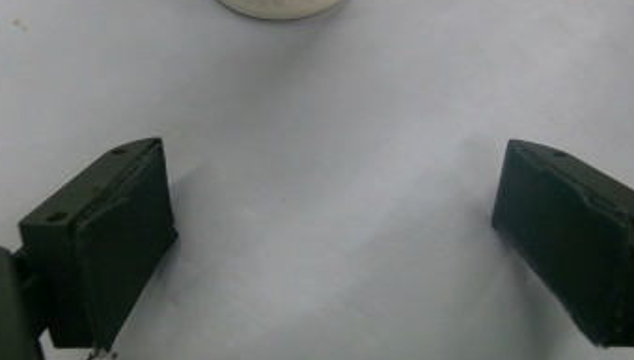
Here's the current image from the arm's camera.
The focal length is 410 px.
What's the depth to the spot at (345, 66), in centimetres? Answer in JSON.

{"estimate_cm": 12.1}

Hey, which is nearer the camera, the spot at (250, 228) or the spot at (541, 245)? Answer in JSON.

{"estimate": "spot at (541, 245)"}

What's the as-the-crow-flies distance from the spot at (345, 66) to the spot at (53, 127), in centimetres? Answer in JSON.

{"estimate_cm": 8.4}

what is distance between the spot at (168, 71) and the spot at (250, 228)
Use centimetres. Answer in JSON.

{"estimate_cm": 5.4}

